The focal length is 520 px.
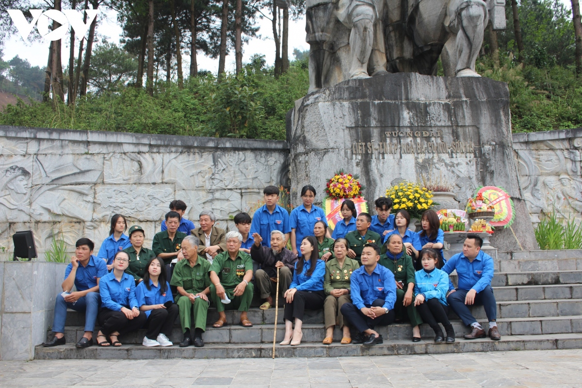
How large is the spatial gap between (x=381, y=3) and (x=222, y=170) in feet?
14.4

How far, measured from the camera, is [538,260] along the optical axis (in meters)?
7.44

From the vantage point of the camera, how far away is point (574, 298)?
20.3ft

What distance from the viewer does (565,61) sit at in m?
24.9

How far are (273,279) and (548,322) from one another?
9.95 ft

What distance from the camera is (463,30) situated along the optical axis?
9.16 m

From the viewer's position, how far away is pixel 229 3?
79.8ft

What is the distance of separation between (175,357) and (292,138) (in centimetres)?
527

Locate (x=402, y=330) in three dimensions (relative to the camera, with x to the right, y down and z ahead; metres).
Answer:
(1.19, 1.46, 5.52)

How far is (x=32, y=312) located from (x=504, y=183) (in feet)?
24.5

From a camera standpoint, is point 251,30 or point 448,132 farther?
point 251,30

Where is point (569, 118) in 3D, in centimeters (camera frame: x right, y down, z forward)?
(771, -209, 1434)

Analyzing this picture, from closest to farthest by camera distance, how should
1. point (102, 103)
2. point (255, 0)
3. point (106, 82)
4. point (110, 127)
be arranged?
point (110, 127) → point (102, 103) → point (255, 0) → point (106, 82)

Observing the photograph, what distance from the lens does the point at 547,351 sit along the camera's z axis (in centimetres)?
500

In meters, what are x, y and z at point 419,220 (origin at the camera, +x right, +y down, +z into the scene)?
(1.99, 0.42, 8.01)

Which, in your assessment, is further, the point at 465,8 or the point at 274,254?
the point at 465,8

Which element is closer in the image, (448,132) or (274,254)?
(274,254)

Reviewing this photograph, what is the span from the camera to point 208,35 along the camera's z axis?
82.2 feet

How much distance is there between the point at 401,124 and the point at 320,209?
2955 mm

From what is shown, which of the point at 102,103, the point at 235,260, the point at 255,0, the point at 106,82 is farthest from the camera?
the point at 106,82

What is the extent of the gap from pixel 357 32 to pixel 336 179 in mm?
2724

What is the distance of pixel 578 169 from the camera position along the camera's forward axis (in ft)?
36.4

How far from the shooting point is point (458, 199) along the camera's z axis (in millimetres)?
8797
